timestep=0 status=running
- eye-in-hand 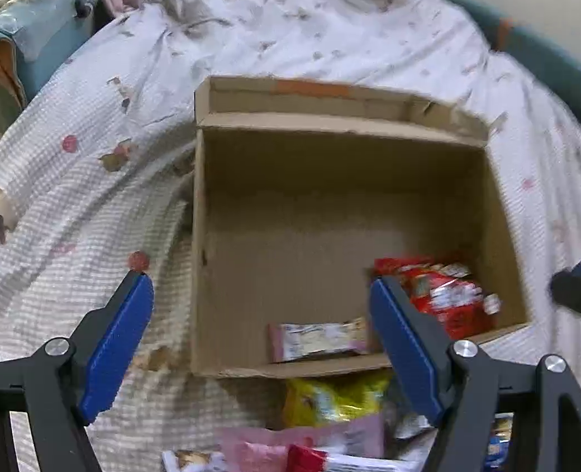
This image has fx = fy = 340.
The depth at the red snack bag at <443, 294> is 0.280 m.
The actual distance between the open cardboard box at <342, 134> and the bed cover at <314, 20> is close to 0.763 m.
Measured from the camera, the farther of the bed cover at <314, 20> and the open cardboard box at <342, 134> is the bed cover.
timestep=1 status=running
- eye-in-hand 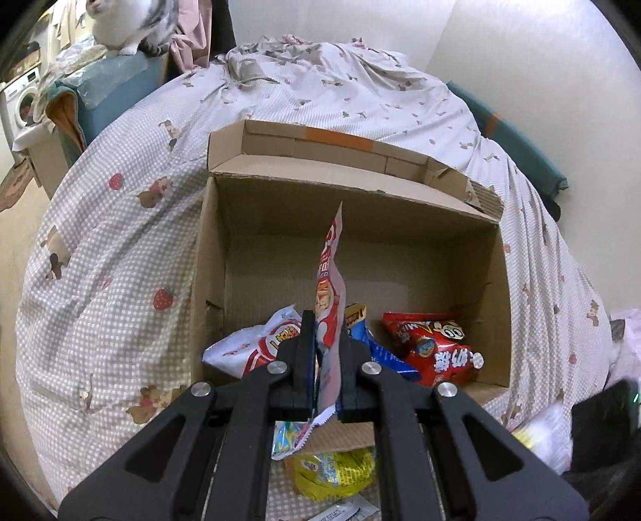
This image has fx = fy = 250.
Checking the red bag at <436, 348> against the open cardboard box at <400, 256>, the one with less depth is the red bag.
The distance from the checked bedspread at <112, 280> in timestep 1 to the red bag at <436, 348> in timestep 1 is 0.346 m.
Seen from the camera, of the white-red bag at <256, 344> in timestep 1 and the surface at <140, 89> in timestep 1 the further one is the surface at <140, 89> in timestep 1.
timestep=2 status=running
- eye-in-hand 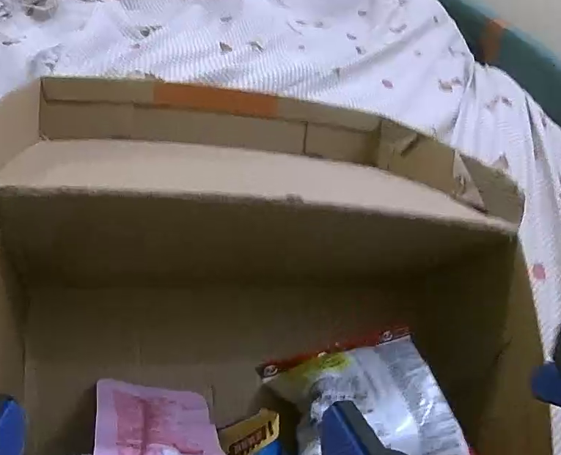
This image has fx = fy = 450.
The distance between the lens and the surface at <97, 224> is 0.175 m.
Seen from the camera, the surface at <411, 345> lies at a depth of 0.244 m.
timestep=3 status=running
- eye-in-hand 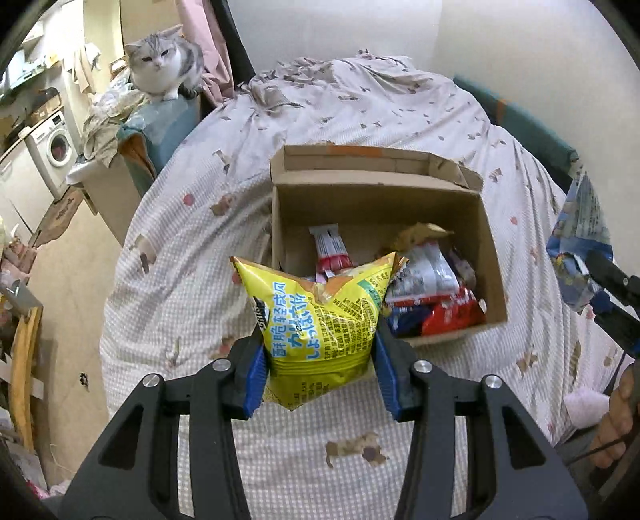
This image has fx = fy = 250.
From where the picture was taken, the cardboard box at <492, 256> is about 0.266 m away.
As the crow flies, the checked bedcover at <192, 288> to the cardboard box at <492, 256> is 0.419 m.
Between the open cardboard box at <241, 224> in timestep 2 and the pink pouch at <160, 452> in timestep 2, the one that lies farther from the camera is the open cardboard box.
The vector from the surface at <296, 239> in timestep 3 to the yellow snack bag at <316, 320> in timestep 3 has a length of 0.270 m.
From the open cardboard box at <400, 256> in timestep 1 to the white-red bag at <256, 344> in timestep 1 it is 0.203 m.
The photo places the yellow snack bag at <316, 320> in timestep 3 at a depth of 0.092 m.
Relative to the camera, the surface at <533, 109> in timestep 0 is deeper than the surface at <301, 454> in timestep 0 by 0.395 m.
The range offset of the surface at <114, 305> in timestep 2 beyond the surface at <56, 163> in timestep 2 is 0.039 m.
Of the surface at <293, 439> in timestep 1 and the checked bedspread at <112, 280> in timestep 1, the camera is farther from the checked bedspread at <112, 280> in timestep 1.
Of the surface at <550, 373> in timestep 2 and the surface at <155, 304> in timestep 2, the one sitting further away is the surface at <155, 304> in timestep 2.
